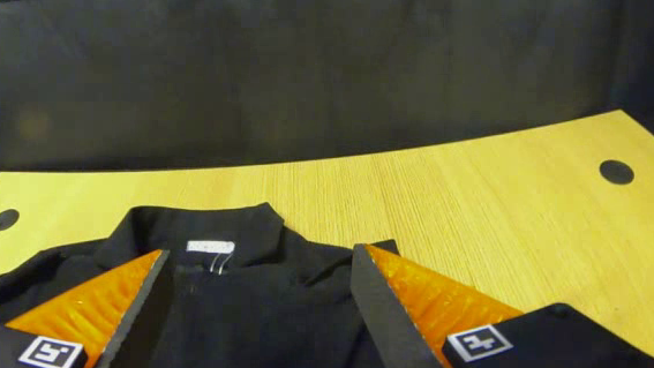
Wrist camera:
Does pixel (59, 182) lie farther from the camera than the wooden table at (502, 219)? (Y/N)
Y
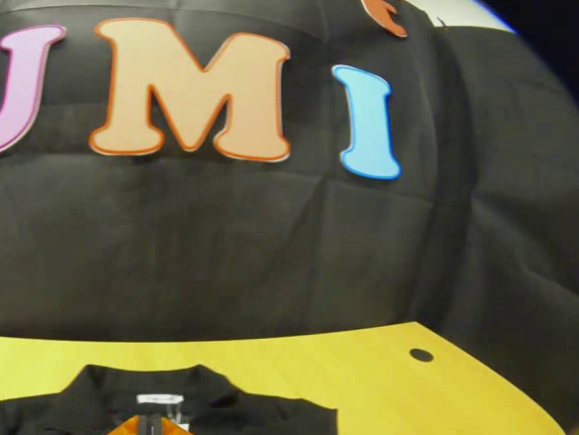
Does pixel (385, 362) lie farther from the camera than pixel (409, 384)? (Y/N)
Y
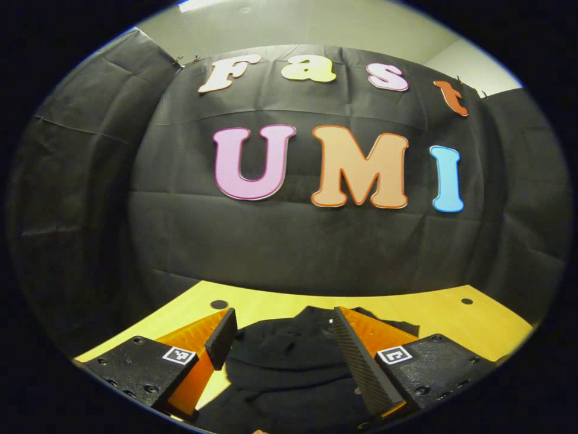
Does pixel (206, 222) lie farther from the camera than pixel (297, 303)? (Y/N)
Y
